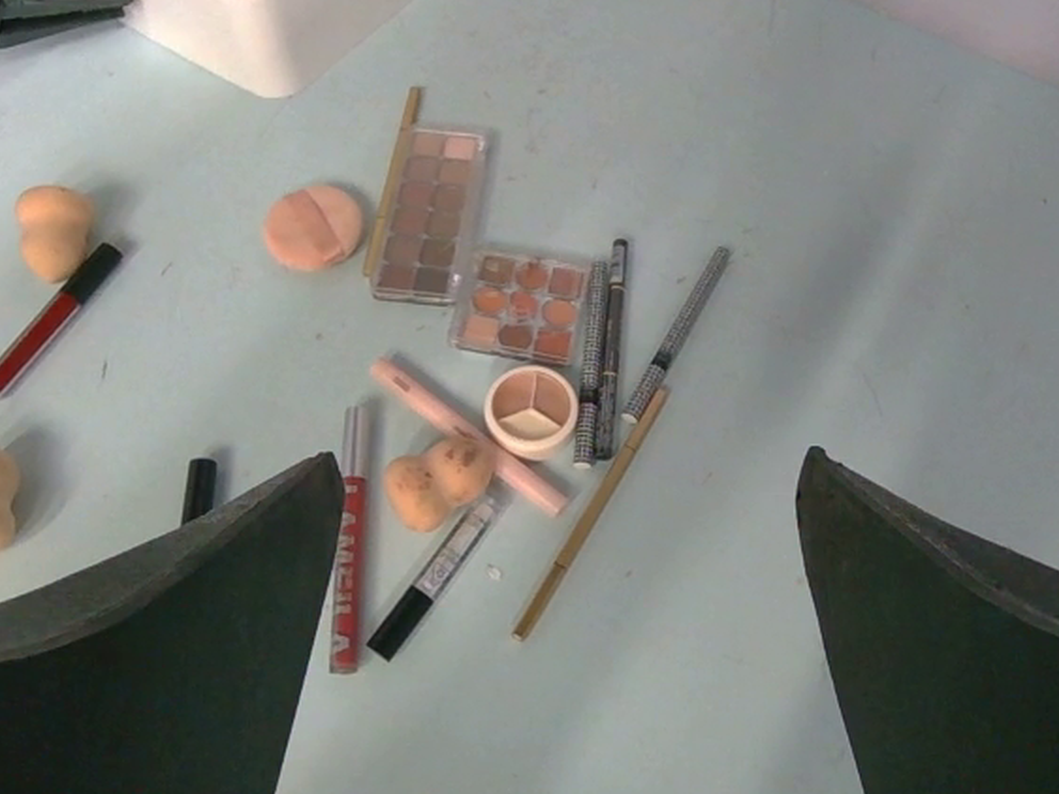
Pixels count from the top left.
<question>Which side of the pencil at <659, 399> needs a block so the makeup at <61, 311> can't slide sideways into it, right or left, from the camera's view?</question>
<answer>left</answer>
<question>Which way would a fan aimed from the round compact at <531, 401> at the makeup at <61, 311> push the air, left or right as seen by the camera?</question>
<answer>left</answer>
